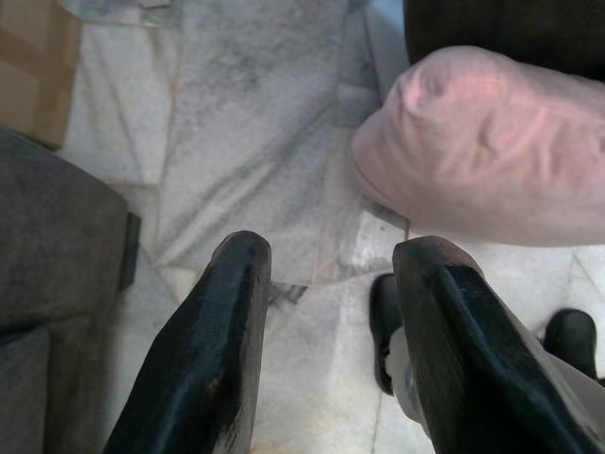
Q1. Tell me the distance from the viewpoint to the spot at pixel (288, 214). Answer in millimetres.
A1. 653 mm

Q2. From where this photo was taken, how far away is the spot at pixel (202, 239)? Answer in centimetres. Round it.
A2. 67 cm

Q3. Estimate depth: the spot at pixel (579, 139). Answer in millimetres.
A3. 314 mm

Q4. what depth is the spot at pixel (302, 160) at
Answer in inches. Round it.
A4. 26 in

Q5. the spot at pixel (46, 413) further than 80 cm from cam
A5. No

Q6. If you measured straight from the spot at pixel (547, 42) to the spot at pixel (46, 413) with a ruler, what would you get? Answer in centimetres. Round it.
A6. 68 cm

